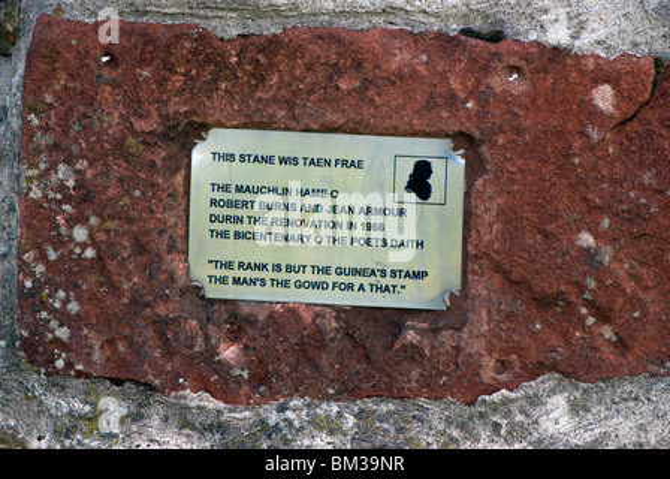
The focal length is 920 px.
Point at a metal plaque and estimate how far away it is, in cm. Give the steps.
Pixel: (326, 219)
Edge pixels: (192, 210), (461, 225)
Apparent span = sqrt((461 - 192)^2 + (225 - 210)^2) = 269 px
Physical span ≈ 15.0 cm
Depth = focal length * physical span / apparent span = 920 * 15.0 / 269 = 51.3 cm
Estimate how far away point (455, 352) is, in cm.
50.7
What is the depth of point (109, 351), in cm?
51.5
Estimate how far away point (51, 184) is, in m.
0.508
